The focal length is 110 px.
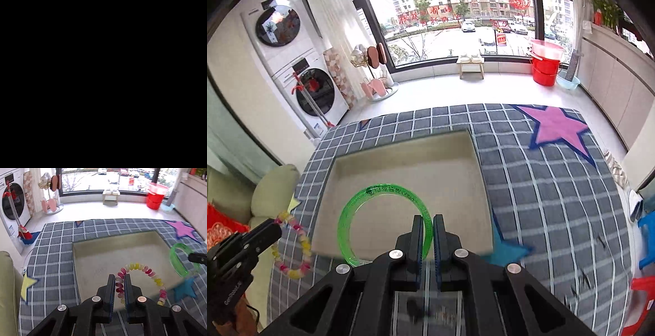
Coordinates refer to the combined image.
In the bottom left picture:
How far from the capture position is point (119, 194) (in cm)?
167.5

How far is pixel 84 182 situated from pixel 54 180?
2.063ft

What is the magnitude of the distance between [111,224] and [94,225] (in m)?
0.07

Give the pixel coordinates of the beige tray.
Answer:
(100,255)

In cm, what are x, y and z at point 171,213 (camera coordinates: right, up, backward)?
(129.6, 76.2, -177.4)

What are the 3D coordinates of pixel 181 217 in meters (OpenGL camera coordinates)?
(1.485, 0.665, -1.687)

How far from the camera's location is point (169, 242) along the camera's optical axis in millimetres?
379

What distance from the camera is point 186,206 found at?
147.1 cm

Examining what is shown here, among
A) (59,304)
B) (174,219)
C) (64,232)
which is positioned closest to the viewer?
(59,304)

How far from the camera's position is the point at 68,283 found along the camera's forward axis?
0.27 meters

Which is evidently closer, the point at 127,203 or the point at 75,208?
the point at 75,208

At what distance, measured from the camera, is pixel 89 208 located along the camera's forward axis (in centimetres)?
169.5

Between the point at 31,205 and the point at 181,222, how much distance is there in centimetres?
197.0

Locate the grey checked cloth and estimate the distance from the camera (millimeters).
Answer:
(55, 252), 342 millimeters

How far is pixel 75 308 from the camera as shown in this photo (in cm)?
7.2

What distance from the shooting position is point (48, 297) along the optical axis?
0.792 feet

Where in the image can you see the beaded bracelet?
[142, 268]

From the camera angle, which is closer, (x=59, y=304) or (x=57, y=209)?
(x=59, y=304)

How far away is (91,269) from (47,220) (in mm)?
1525

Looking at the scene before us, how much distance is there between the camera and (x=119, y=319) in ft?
0.70
